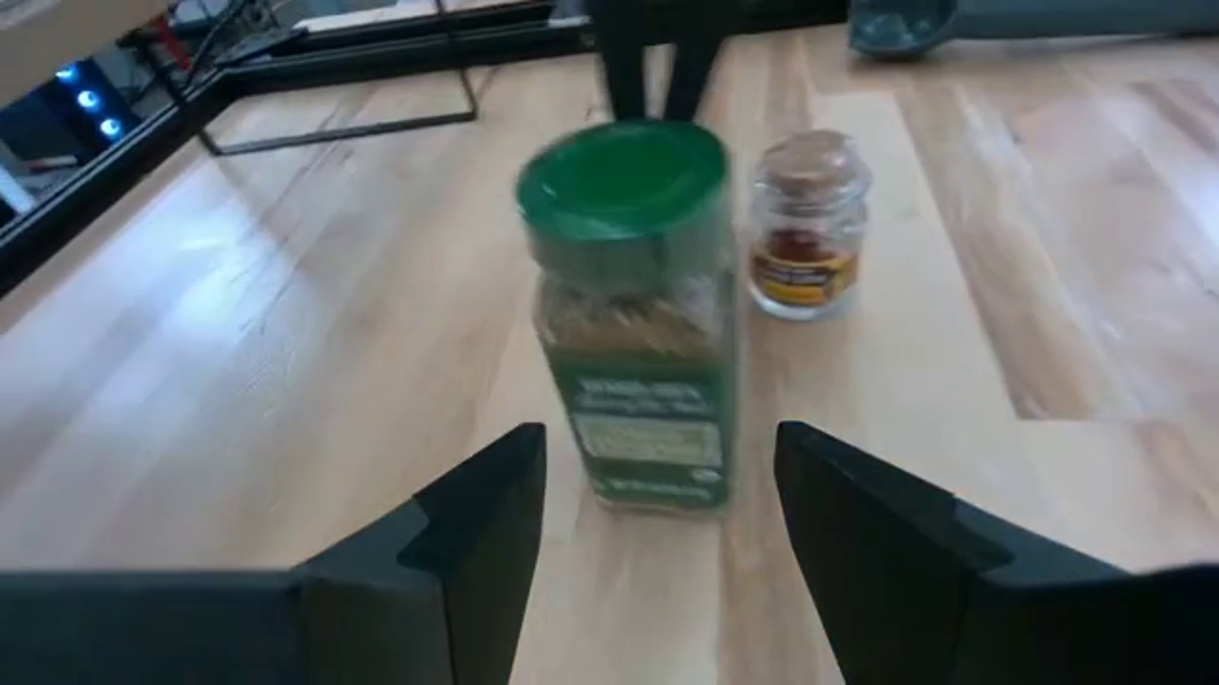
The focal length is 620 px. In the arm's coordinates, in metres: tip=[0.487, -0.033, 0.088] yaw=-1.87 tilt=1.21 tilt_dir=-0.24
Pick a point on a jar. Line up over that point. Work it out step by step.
Jar: at (629, 313)
Spot straight below the gripper: (704, 646)
Gap right in the image ~ -0.006 m
Gap up in the image ~ 0.025 m
Image right, in the arm's axes = (cos(yaw), sin(yaw)) = (cos(-1.87), sin(-1.87)) = (-0.295, -0.956)
Image up, in the arm's axes = (-sin(yaw), cos(yaw)) = (0.956, -0.295)
Move = gap right * image right + gap up * image up = -0.006 * (-0.295, -0.956) + 0.025 * (0.956, -0.295) = (0.026, -0.002) m
New position = tip + move = (0.487, -0.033) + (0.026, -0.002) = (0.513, -0.035) m
Length of the move = sqrt(0.026**2 + (-0.002)**2) = 0.026 m
Lined up already (within 0.02 m)? 0.026 >= 0.02, so no
